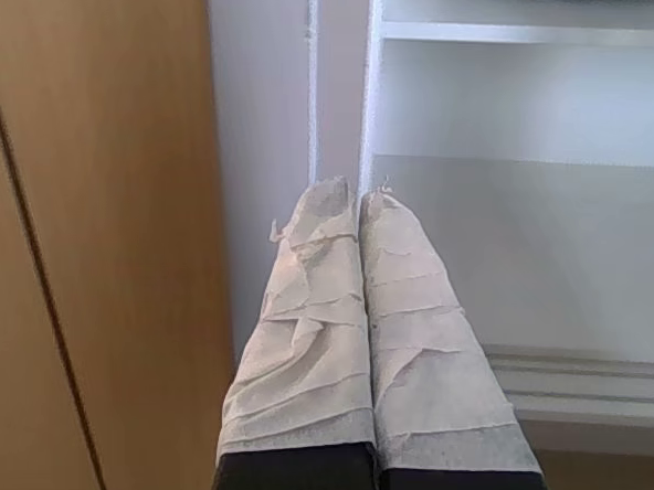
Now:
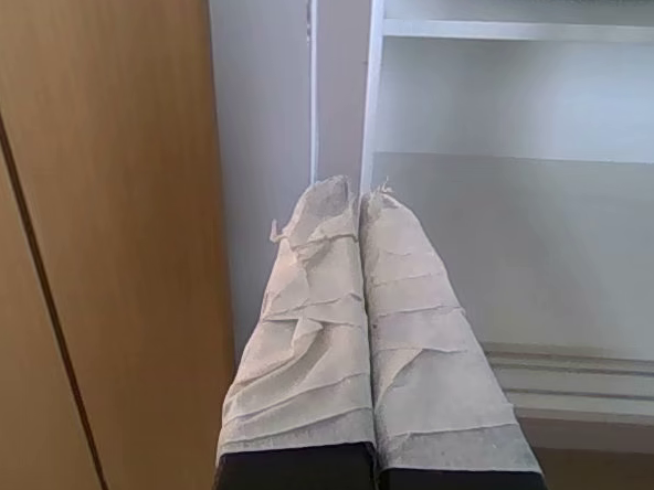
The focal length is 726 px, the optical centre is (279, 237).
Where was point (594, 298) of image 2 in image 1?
[593, 300]
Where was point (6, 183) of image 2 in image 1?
[6, 185]
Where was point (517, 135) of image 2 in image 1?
[515, 138]
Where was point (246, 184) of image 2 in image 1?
[246, 186]
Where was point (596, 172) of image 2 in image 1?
[594, 175]
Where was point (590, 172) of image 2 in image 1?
[588, 175]
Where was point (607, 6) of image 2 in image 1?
[605, 9]
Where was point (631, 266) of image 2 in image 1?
[629, 269]
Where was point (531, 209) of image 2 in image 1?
[530, 211]
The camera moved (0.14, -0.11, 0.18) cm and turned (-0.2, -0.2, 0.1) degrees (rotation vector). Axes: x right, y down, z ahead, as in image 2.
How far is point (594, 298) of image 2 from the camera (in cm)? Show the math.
In image 1: (593, 300)
Lens distortion: small
Corrected for the turn = (593, 300) rotated by (0.2, 0.2, -0.1) degrees = (596, 297)
Disparity in x = 596 − 594 = 2 px, too small to triangulate
Estimated depth ≈ 107.8 cm
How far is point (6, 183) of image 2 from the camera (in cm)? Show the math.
In image 1: (6, 185)
Lens distortion: small
Corrected for the turn = (6, 185) rotated by (0.2, 0.2, -0.1) degrees = (9, 183)
Disparity in x = 9 − 6 = 3 px, too small to triangulate
Estimated depth ≈ 58.1 cm
